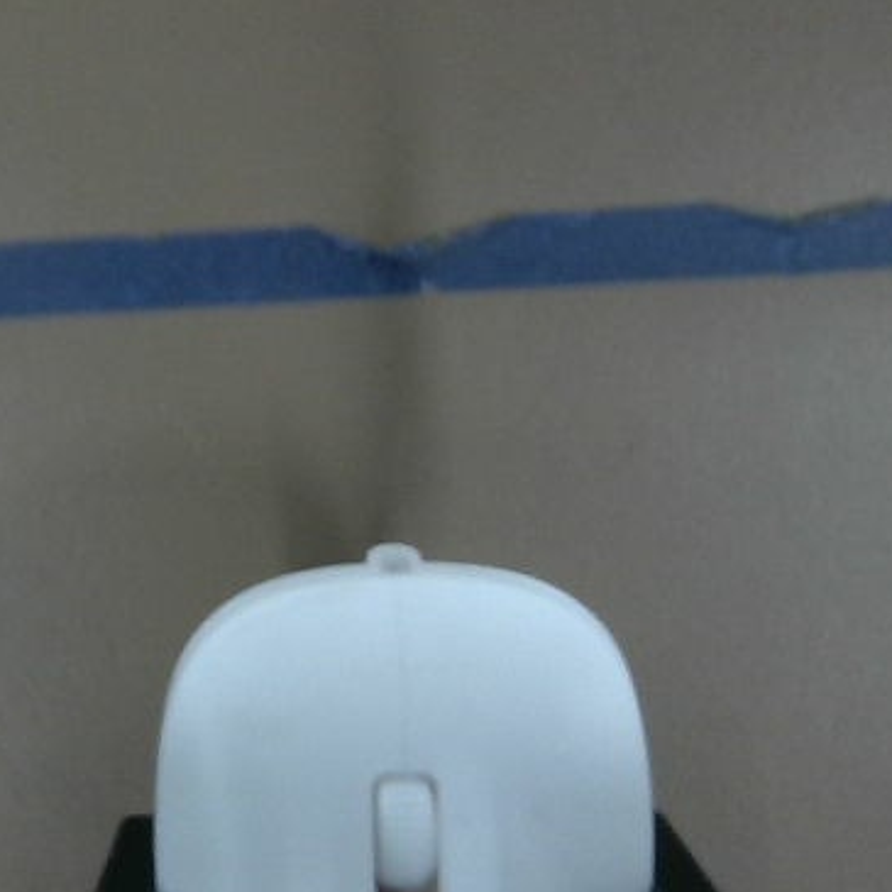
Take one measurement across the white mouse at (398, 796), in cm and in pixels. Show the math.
Real size ≈ 5.6 cm
Opposite edges: (157, 796), (648, 796)
Size in pixels = 648 - 157 = 491 px
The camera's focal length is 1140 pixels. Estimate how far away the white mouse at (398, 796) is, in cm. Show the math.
Distance from the camera = focal length × real size / size in pixels = 1140 × 5.6 / 491 = 13.0 cm
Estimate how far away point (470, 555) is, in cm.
16.7
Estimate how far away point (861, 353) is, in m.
0.161
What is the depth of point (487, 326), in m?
0.158
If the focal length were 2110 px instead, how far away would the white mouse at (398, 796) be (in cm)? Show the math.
Distance from the camera = focal length × real size / size in pixels = 2110 × 5.6 / 491 = 24.1 cm
